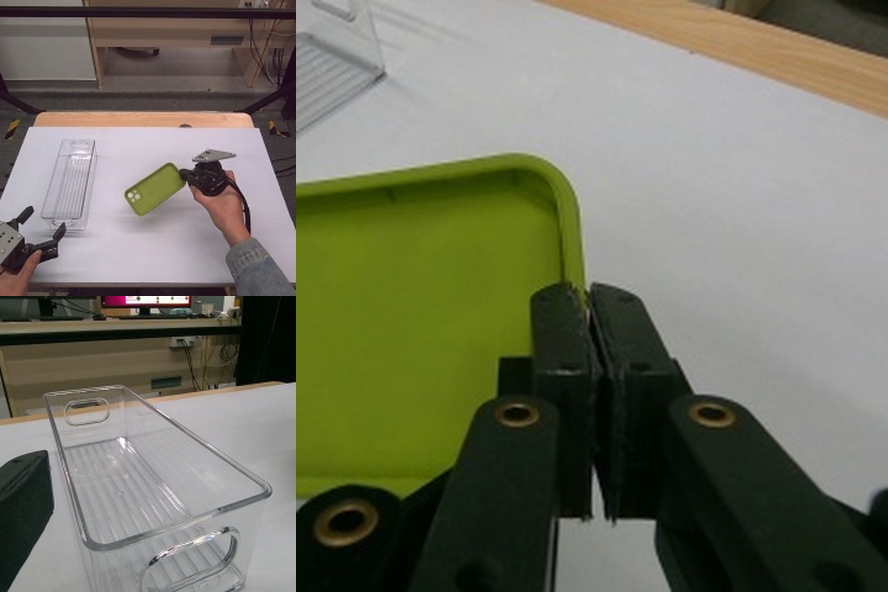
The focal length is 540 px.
Prompt: How far do you reckon the spot at column 628, row 492 is from the case at column 297, row 359? Answer in a sentence.
Response: The Euclidean distance from the spot at column 628, row 492 to the case at column 297, row 359 measures 0.078 m.

Prompt: How much distance separates the camera from the case at column 297, row 359? Answer in a sentence.
Response: The camera is separated from the case at column 297, row 359 by 0.109 m.

Prompt: What distance is the spot at column 851, row 161 from the camera at? Answer in a sentence.
Response: Measured from the camera, the spot at column 851, row 161 is 0.290 m away.

Prompt: How far does the camera sit from the spot at column 628, row 492? Answer in a sentence.
Response: The camera sees the spot at column 628, row 492 at a depth of 0.075 m.

Prompt: What's the distance between the spot at column 319, row 449 and the spot at column 674, row 223? Answer in a sentence.
Response: The 3D distance between the spot at column 319, row 449 and the spot at column 674, row 223 comes to 0.198 m.

Prompt: the depth at the spot at column 366, row 386? Answer in a sentence.
Response: Measured from the camera, the spot at column 366, row 386 is 0.104 m away.

Prompt: What is the distance between the camera and the spot at column 311, row 272? Answer in a sentence.
Response: The estimated depth of the spot at column 311, row 272 from the camera is 0.118 m.

Prompt: distance from camera to the spot at column 674, row 223? Answer in a sentence.
Response: The z-distance from the camera to the spot at column 674, row 223 is 0.263 m.

